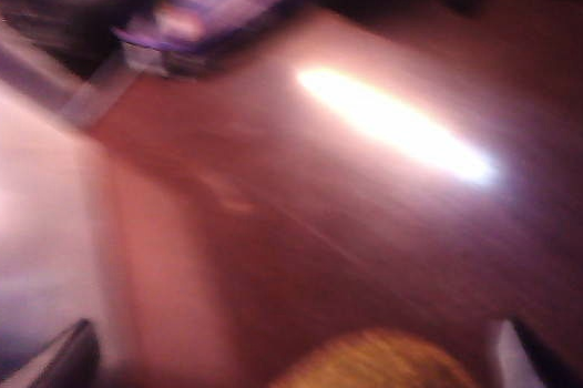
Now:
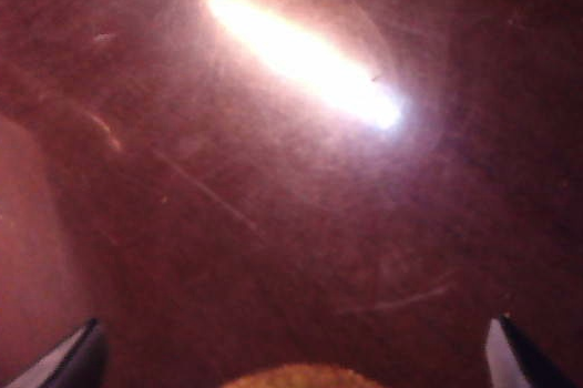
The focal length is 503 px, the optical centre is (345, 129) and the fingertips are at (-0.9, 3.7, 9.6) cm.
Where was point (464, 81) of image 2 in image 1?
[500, 151]
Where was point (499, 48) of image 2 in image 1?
[527, 128]
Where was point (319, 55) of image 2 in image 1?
[394, 135]
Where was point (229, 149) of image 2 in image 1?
[328, 201]
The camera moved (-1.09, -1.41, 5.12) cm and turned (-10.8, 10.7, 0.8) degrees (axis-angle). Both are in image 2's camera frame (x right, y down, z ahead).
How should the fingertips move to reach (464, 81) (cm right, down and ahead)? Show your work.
In image 1: (500, 151)
Lens distortion: small
Without the rotation = (500, 151) rotated by (10.8, -10.7, -0.8) degrees = (402, 55)
Parallax in x = 402 - 464 = -62 px
Pixels from centre = 402 - 345 = 57 px
Depth = (focal length · move right - pixels from centre · move ahead) / parallax = (503 · (-1.09) - 57 · 5.12) / (-62) = (-548.27 - 291.84) / (-62) = -840.11 / (-62) = 13.6 cm
Right of the camera = (x - centre x) · depth / focal length = (464 - 345) · 13.6 / 503 = 3.2 cm
Down from the camera = (y - centre y) · depth / focal length = (81 - 129) · 13.6 / 503 = -1.3 cm
From the fingertips = (right, down, depth) - fingertips = (3.2, -1.3, 13.6) - (-0.9, 3.7, 9.6) = (4.1, -5.0, 4.0) cm
If I closed now, would that point be between the fingertips? no
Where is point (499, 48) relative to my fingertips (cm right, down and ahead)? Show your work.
In image 1: (527, 128)
Lens distortion: small
Without the rotation = (527, 128) rotated by (10.8, -10.7, -0.8) degrees = (428, 32)
Parallax in x = 428 - 499 = -71 px
Pixels from centre = 428 - 345 = 83 px
Depth = (focal length · move right - pixels from centre · move ahead) / parallax = (503 · (-1.09) - 83 · 5.12) / (-71) = (-548.27 - 424.96) / (-71) = -973.23 / (-71) = 13.7 cm
Right of the camera = (x - centre x) · depth / focal length = (499 - 345) · 13.7 / 503 = 4.2 cm
Down from the camera = (y - centre y) · depth / focal length = (48 - 129) · 13.7 / 503 = -2.2 cm
From the fingertips = (right, down, depth) - fingertips = (4.2, -2.2, 13.7) - (-0.9, 3.7, 9.6) = (5.1, -5.9, 4.1) cm
If I closed now, would that point be between the fingertips? no
